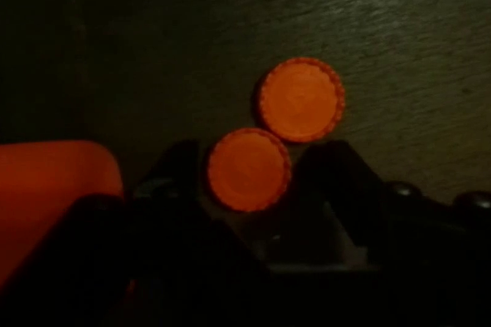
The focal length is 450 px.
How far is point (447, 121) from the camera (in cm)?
17.4
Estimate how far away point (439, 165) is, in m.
0.17
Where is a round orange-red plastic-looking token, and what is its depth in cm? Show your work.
Location: (248, 170)
Edges: (207, 169), (290, 169)
Apparent size = 290 - 207 = 83 px
Actual size ≈ 3.0 cm
Depth = focal length · actual size / apparent size = 450 · 3.0 / 83 = 16.3 cm
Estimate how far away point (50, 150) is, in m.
0.16
